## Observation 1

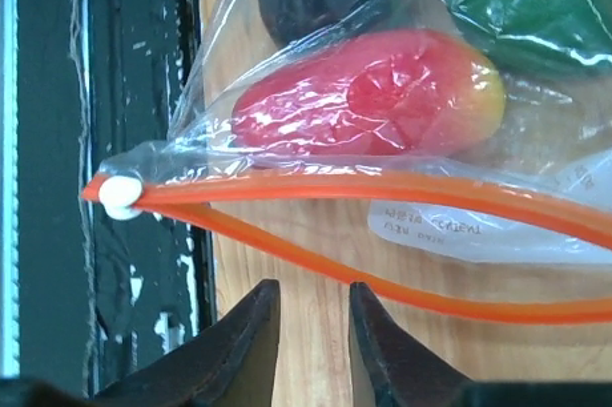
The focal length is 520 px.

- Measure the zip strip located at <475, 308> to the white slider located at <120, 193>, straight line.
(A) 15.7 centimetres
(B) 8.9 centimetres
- (A)
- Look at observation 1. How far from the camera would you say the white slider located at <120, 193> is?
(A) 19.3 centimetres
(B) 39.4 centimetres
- (A)
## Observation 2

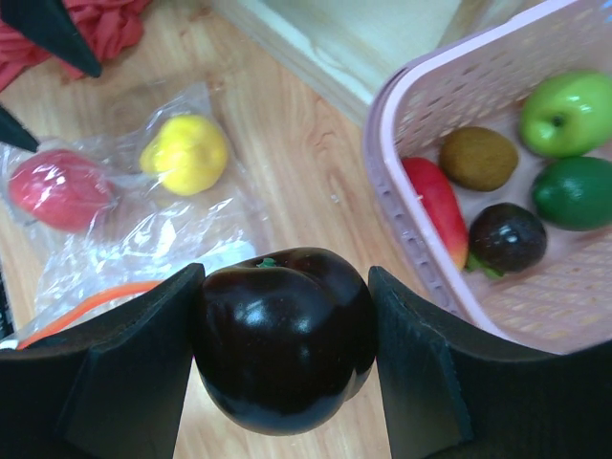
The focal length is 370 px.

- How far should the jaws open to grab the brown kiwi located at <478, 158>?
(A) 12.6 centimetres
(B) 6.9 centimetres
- (B)
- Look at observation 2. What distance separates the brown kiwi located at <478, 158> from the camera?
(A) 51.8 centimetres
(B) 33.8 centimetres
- (B)
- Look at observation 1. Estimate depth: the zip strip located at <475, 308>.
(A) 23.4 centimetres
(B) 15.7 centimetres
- (A)
